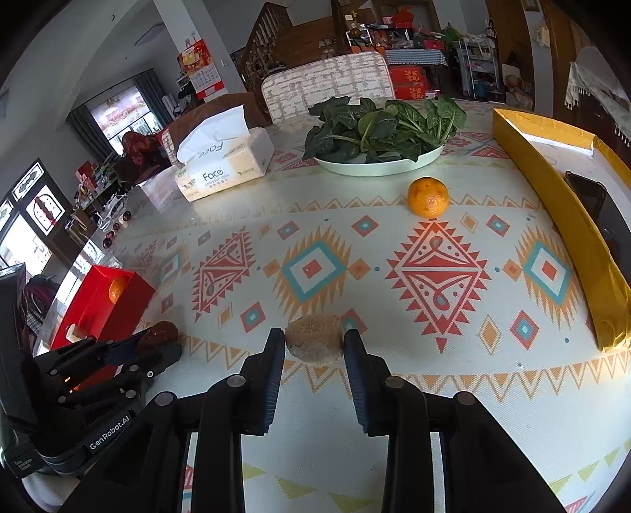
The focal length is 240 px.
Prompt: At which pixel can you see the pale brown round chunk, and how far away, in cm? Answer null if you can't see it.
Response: [314, 342], 12 cm

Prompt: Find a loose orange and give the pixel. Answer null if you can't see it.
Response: [428, 196]

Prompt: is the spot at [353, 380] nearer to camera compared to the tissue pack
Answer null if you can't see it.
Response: yes

